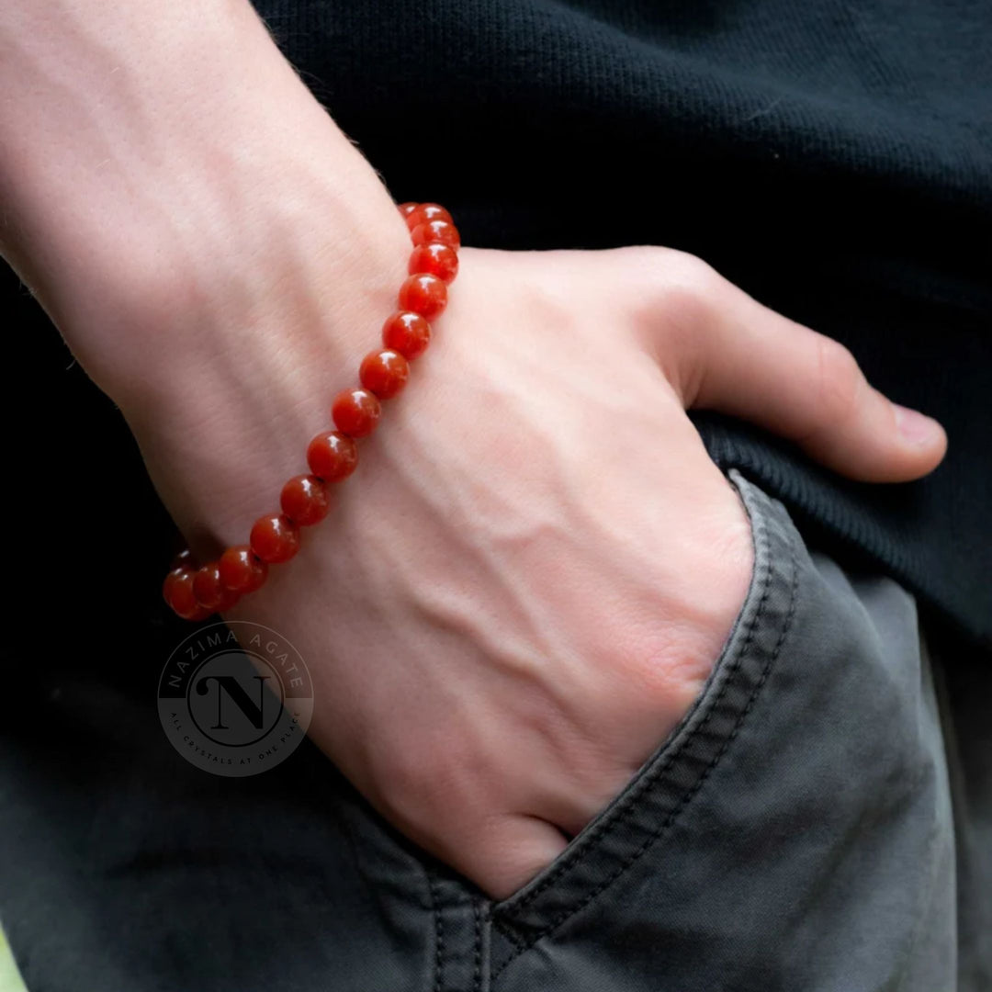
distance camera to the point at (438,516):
259 millimeters
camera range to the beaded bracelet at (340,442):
254 millimeters
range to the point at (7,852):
278 millimeters
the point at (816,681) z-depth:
262 millimeters
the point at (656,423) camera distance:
268 millimeters
